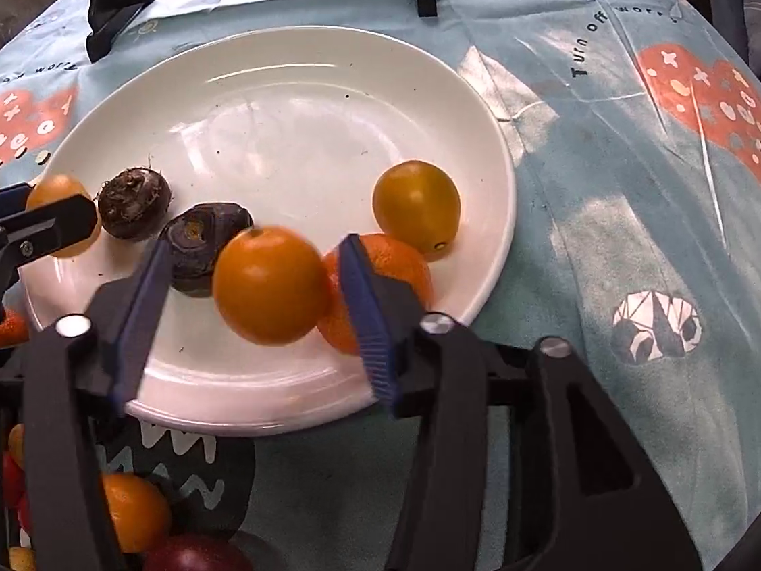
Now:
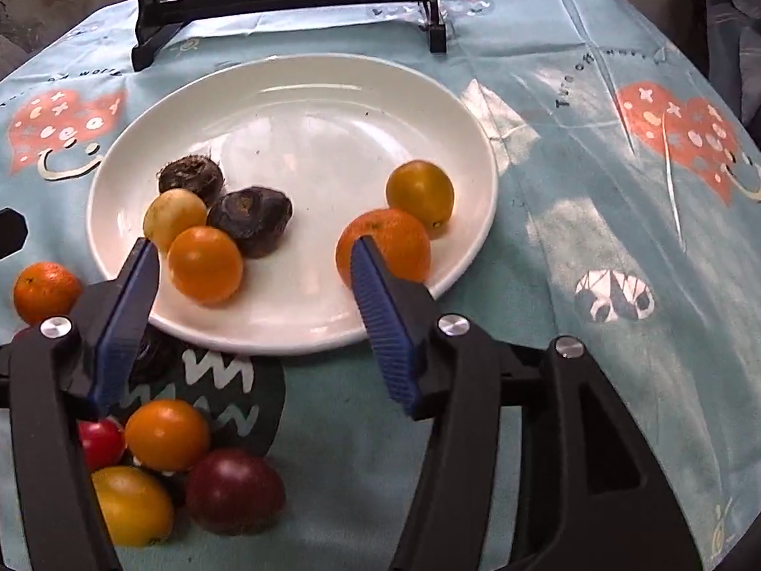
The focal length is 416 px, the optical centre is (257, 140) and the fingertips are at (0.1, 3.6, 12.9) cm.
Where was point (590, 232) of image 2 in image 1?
[627, 241]
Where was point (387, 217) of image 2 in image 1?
[376, 251]
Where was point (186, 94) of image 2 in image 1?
[136, 88]
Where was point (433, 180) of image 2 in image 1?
[433, 186]
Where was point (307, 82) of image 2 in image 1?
[276, 63]
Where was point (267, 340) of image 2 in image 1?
[229, 414]
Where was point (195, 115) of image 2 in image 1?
[149, 111]
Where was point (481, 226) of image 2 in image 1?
[497, 244]
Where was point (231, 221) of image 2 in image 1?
[181, 254]
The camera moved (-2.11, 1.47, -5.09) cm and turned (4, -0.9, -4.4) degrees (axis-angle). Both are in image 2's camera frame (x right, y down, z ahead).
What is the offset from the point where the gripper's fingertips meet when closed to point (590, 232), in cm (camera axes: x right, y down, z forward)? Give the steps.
Match in image 1: (627, 241)
Lens distortion: too large to triangulate
Estimated depth: about 16.7 cm
Right of the camera: about 18.0 cm
Down from the camera: about 5.0 cm
Offset = (right, down, depth) - fingertips = (18.0, 5.0, 16.7) - (0.1, 3.6, 12.9) = (17.9, 1.4, 3.8) cm
Is that point where the fingertips would close? no
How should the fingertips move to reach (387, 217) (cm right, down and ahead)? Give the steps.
Match in image 1: (376, 251)
Lens distortion: small
With the camera's turn undone = (376, 251) rotated by (-4, 0.9, 4.4) degrees = (376, 293)
Parallax in y = 293 - 217 = 76 px
Pixels from centre = 293 - 140 = 153 px
Depth = (focal length * move down - pixels from centre * move ahead) / parallax = (416 * 1.47 - 153 * (-5.09)) / 76 = (611.52 - (-778.77)) / 76 = 1390.29 / 76 = 18.3 cm
Right of the camera: about 6.0 cm
Down from the camera: about 3.6 cm
Offset = (right, down, depth) - fingertips = (6.0, 3.6, 18.3) - (0.1, 3.6, 12.9) = (5.9, 0.0, 5.4) cm
Is that point where the fingertips would close? no
